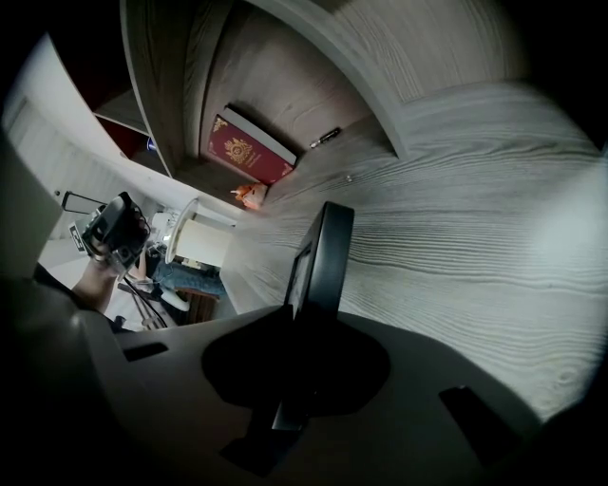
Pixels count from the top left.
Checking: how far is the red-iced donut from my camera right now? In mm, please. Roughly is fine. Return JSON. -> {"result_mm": null}
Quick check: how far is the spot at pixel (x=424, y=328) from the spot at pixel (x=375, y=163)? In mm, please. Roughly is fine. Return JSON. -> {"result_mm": 186}
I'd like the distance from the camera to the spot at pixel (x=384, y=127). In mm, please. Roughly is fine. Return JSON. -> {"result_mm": 108}
